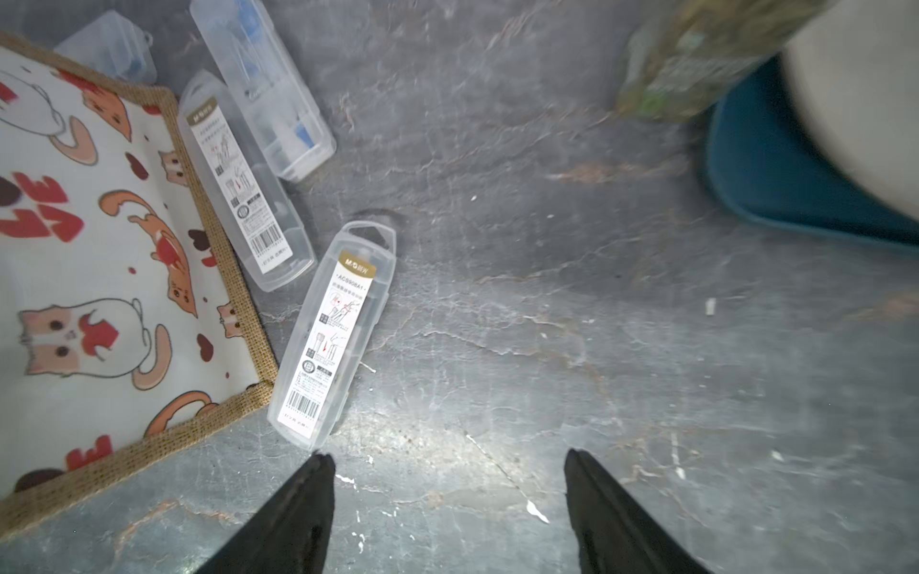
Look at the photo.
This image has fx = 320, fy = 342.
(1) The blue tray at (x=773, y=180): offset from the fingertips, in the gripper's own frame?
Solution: 16.5 centimeters right, 5.9 centimeters up, 10.9 centimeters forward
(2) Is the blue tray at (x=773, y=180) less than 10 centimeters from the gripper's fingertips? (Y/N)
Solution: N
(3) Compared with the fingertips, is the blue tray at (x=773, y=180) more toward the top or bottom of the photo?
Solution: top
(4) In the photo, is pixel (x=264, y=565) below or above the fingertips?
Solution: below
